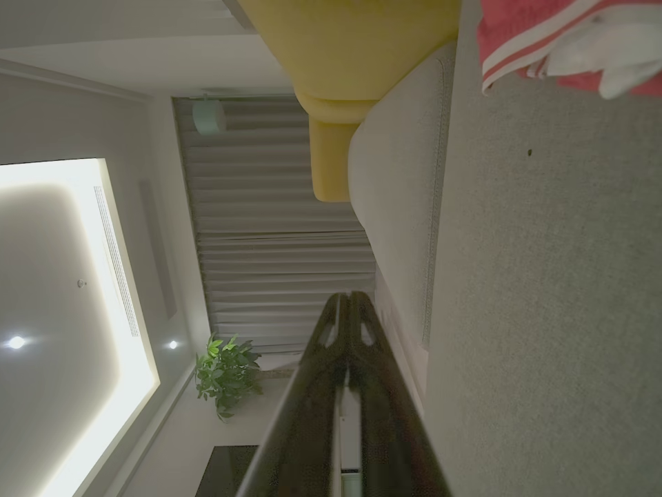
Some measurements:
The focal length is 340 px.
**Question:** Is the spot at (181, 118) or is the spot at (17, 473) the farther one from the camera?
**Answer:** the spot at (181, 118)

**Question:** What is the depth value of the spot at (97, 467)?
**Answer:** about 2.54 m

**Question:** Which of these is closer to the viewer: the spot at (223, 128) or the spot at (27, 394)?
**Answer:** the spot at (27, 394)

